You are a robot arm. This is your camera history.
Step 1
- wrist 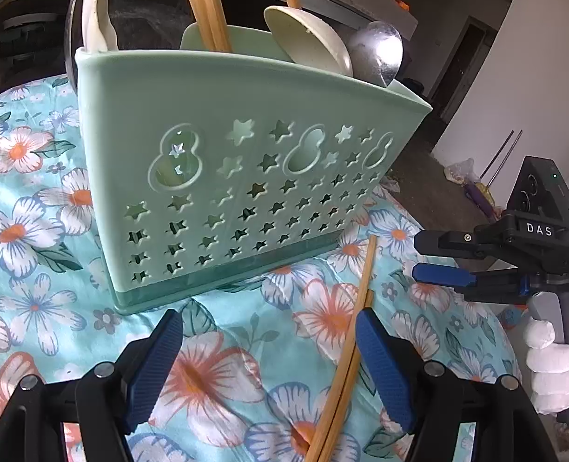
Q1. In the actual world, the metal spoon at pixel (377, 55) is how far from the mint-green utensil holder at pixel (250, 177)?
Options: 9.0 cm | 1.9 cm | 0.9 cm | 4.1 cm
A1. 9.0 cm

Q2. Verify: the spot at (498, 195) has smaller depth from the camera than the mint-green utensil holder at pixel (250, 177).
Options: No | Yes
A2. No

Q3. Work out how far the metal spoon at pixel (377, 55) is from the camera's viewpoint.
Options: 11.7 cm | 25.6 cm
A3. 11.7 cm

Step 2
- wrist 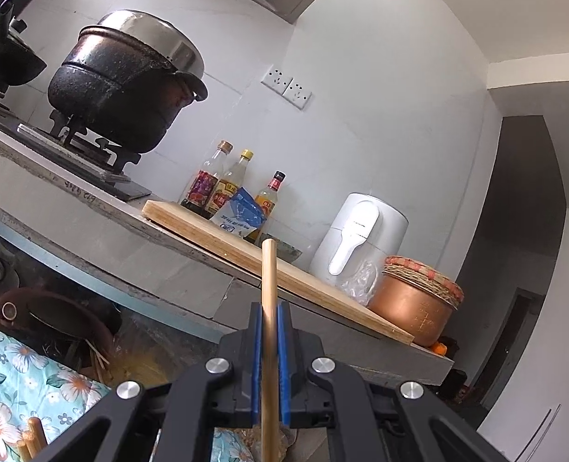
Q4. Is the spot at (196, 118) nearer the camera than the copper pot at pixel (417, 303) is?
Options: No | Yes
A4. No

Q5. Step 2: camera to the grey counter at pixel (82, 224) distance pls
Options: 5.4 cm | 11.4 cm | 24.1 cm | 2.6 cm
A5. 24.1 cm

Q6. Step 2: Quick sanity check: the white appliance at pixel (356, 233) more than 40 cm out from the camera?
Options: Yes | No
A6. Yes

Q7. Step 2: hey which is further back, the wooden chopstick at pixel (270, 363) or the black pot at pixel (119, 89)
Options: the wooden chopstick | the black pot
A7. the black pot

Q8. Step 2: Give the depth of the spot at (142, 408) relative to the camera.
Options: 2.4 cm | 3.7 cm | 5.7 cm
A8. 5.7 cm

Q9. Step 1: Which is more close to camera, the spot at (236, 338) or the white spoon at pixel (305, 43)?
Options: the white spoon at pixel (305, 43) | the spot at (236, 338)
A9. the white spoon at pixel (305, 43)

